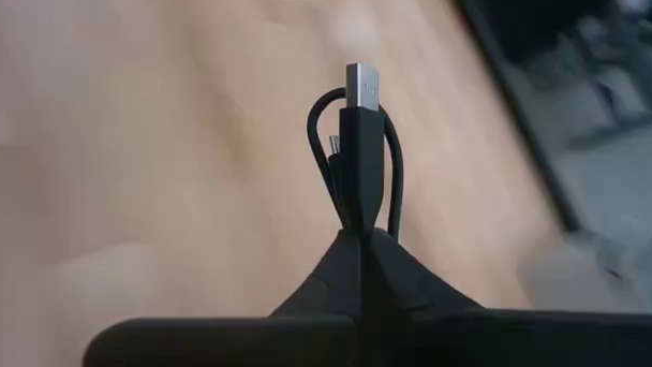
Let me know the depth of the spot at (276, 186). Roughly 27 cm.
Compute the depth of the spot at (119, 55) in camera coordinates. Roughly 25 cm.
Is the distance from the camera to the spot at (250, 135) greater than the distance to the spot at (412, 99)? No.
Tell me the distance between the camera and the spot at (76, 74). Roughly 23 cm.
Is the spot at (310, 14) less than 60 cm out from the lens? Yes.
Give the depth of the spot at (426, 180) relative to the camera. Roughly 35 cm.
